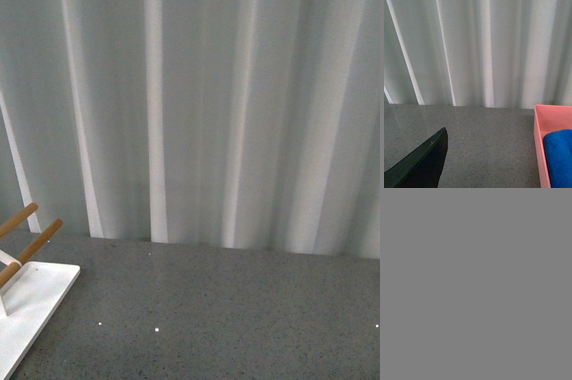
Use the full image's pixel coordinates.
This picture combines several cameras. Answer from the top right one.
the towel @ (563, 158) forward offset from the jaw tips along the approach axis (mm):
145
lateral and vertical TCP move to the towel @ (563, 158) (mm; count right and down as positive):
135, 214
